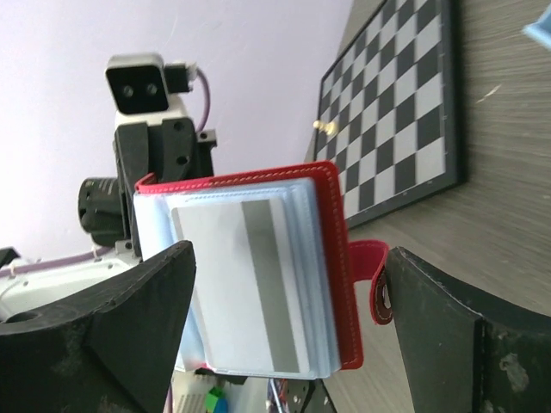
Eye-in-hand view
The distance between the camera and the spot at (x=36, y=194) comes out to 72cm.
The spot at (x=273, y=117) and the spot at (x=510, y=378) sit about 74cm from each other.
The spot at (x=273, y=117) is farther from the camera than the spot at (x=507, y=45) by 46cm.
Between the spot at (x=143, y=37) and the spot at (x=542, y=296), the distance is 70cm.
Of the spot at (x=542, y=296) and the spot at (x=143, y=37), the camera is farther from the spot at (x=143, y=37).
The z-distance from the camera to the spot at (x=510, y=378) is 6cm.
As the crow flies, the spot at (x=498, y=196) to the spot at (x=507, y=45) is 13cm.
